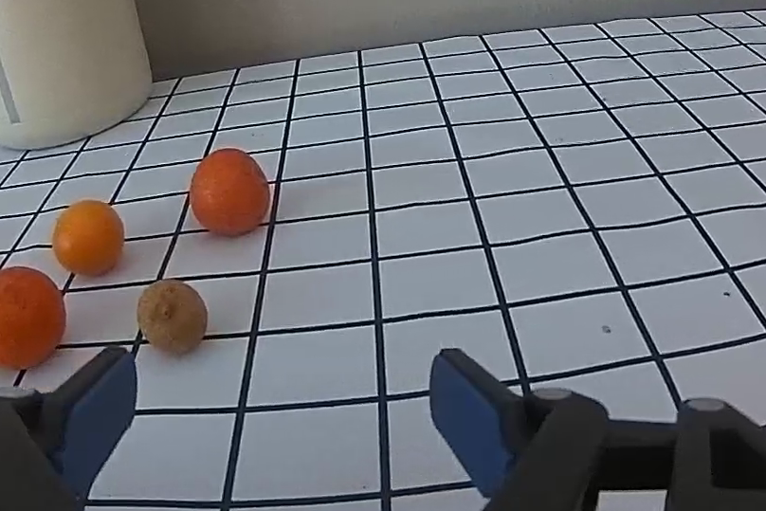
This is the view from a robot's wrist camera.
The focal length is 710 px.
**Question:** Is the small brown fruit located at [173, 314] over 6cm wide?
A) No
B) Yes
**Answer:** A

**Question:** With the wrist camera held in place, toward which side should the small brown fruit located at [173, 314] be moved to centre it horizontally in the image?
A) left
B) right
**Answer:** B

